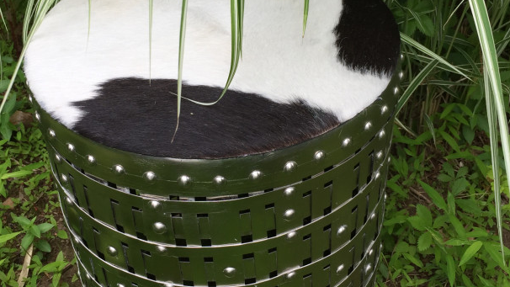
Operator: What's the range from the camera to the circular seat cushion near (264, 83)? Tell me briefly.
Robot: The depth is 74.5 centimetres.
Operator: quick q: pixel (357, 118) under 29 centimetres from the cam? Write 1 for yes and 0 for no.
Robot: 0
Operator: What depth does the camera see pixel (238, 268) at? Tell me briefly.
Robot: 75.8 centimetres from the camera.
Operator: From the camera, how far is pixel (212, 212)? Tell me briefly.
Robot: 71.5 centimetres.
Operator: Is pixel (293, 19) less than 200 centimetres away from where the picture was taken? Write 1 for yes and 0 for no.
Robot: 1
